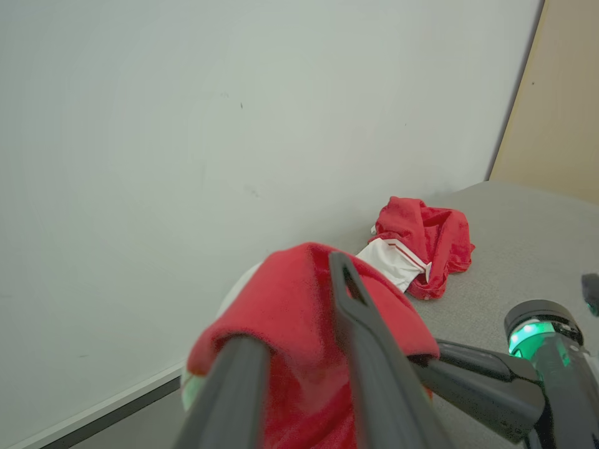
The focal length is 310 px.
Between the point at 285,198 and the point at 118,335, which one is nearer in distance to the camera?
the point at 118,335

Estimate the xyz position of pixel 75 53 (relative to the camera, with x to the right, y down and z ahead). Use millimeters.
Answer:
(-286, -220, 387)

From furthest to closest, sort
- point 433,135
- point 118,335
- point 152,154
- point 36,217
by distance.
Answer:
point 433,135, point 118,335, point 152,154, point 36,217

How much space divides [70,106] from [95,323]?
0.353m

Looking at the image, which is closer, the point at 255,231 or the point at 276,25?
the point at 276,25

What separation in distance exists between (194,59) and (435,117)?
82.5 centimetres

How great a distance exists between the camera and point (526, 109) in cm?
131.1

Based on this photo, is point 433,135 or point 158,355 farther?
point 433,135

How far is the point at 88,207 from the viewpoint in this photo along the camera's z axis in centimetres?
45.3

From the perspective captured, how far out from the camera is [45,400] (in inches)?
19.51

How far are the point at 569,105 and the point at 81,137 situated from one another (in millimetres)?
1629

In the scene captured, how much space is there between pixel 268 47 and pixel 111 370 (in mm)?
672

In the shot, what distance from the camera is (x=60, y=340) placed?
1.592 feet

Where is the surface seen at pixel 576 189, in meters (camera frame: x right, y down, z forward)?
(1.150, -0.145, 1.226)

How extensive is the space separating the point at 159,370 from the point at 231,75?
61.1 cm

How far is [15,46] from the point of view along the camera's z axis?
34.7cm

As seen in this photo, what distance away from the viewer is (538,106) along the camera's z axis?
4.185ft

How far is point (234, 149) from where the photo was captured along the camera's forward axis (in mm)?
582

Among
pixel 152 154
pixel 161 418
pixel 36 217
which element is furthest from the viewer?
pixel 161 418

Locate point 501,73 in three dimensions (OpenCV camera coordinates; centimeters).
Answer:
(83.7, -62.7, 125.3)

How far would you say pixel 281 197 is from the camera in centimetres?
70.3

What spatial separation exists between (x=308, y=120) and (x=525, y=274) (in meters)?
0.516

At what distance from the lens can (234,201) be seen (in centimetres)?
62.0
